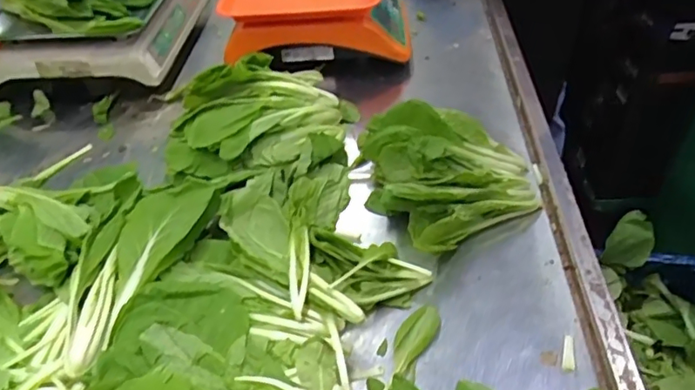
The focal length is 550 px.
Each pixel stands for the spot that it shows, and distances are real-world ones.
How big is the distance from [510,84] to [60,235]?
0.595 metres

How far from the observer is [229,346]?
1.510 ft

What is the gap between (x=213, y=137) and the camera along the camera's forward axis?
636 mm

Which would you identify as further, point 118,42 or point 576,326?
point 118,42

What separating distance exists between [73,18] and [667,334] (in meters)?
0.952

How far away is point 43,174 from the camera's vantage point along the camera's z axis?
699mm

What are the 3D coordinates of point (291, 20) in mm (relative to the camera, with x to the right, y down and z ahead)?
(-79, -244, 769)

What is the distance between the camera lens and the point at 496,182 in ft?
1.965

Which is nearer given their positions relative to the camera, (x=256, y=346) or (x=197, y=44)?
(x=256, y=346)

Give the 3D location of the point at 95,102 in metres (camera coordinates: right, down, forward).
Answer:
(-0.371, -0.137, 0.810)

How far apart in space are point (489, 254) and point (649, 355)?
36.7cm

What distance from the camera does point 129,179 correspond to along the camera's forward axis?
61.2cm

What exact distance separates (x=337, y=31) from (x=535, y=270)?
17.25 inches

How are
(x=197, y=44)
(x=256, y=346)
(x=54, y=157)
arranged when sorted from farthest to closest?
(x=197, y=44) > (x=54, y=157) > (x=256, y=346)

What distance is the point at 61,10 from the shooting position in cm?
76.0

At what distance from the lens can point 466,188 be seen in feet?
1.937

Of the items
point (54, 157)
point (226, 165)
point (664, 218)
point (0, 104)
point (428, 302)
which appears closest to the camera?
point (428, 302)

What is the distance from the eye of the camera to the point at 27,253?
537mm

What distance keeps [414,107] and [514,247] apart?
0.193m

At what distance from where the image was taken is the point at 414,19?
0.948 metres

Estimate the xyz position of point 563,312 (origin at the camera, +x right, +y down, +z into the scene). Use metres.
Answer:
(0.198, 0.108, 0.504)

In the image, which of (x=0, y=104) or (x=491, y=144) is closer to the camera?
(x=491, y=144)

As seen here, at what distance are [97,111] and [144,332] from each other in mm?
428
